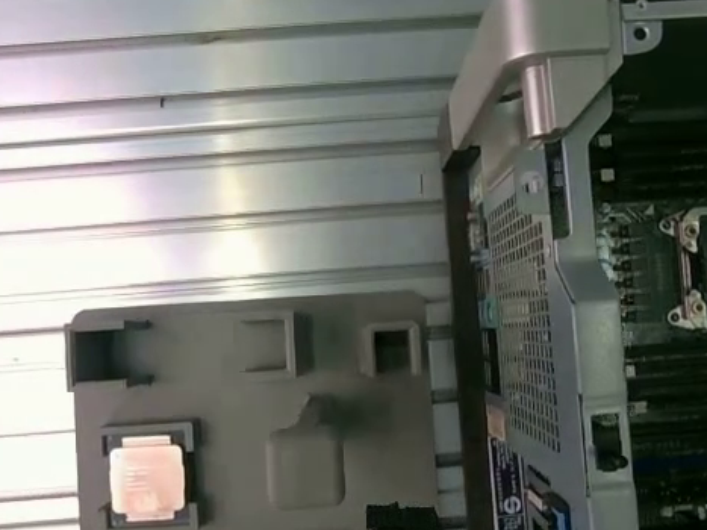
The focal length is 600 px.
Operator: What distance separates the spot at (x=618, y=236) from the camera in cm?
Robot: 36.0 cm
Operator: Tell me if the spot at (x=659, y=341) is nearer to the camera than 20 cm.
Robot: nope
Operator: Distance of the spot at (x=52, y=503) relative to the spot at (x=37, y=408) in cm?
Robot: 6.0 cm
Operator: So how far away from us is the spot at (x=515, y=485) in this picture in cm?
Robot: 34.4 cm
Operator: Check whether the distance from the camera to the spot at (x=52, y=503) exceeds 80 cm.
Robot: nope
